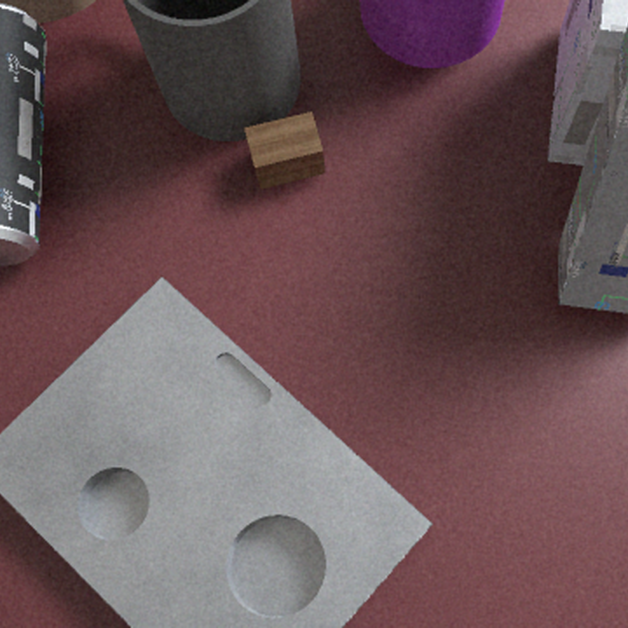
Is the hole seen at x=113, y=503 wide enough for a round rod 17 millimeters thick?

Yes

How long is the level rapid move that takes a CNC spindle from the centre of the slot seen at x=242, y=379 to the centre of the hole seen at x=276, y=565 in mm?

94

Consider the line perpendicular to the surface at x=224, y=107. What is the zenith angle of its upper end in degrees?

90

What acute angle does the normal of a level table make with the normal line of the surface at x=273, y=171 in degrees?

89

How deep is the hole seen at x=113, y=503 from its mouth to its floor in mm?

16

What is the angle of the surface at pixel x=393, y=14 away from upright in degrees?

0

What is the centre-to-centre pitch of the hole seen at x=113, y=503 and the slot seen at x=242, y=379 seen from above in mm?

86

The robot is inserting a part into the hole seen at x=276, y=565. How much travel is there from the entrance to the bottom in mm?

17

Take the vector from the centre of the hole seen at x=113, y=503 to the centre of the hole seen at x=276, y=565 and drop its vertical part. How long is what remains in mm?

85

